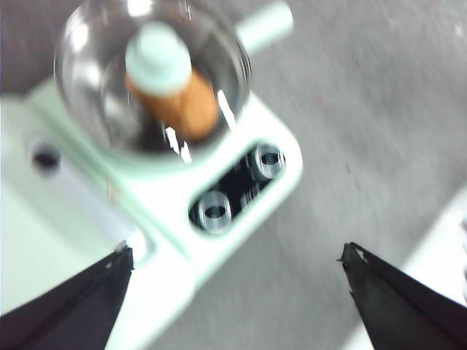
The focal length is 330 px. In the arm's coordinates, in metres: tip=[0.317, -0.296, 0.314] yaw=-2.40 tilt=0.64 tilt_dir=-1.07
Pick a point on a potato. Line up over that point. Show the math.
Potato: pixel (183, 109)
Going straight down, the gripper lands at: (200, 261)
Offset right in the picture: about -0.025 m
Offset up in the picture: about 0.124 m
Picture right, in the arm's axes = (cos(yaw), sin(yaw)) = (cos(-2.40), sin(-2.40)) = (-0.737, -0.675)
Picture up, in the arm's axes = (-sin(yaw), cos(yaw)) = (0.675, -0.737)
Move = offset right * picture right + offset up * picture up = -0.025 * (-0.737, -0.675) + 0.124 * (0.675, -0.737) = (0.102, -0.075) m
Goal = tip + move = (0.317, -0.296) + (0.102, -0.075) = (0.419, -0.371) m
Length of the move = sqrt(0.102^2 + (-0.075)^2) = 0.127 m
Already lined up (within 0.02 m)? 0.127 >= 0.02, so no
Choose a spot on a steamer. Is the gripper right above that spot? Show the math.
Steamer: pixel (241, 95)
Going straight down, the gripper lands at: (200, 261)
Offset right in the picture: about 0.024 m
Offset up in the picture: about 0.139 m
Picture right, in the arm's axes = (cos(yaw), sin(yaw)) = (cos(-2.40), sin(-2.40)) = (-0.737, -0.675)
Picture up, in the arm's axes = (-sin(yaw), cos(yaw)) = (0.675, -0.737)
Move = offset right * picture right + offset up * picture up = 0.024 * (-0.737, -0.675) + 0.139 * (0.675, -0.737) = (0.076, -0.119) m
Goal = tip + move = (0.317, -0.296) + (0.076, -0.119) = (0.393, -0.415) m
Length of the move = sqrt(0.076^2 + (-0.119)^2) = 0.141 m
Lined up (within 0.02 m)? 0.141 >= 0.02, so no
